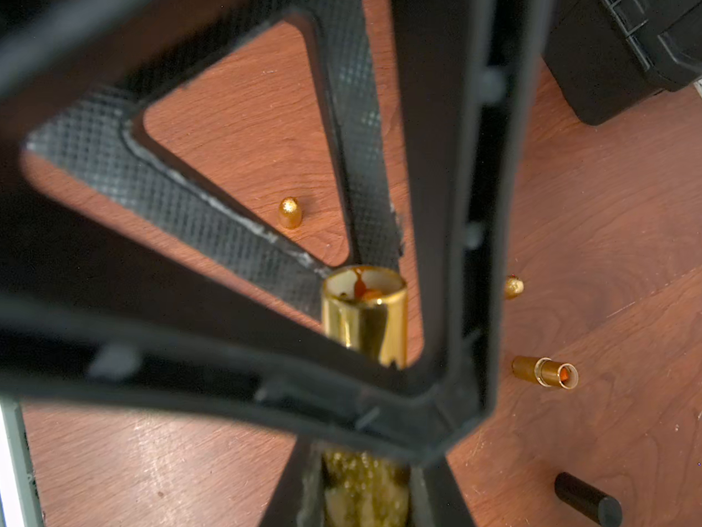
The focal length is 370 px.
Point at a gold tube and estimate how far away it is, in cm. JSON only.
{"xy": [554, 375], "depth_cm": 27.4}
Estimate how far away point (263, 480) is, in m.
0.267
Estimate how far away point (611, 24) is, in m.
0.314
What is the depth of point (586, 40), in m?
0.345
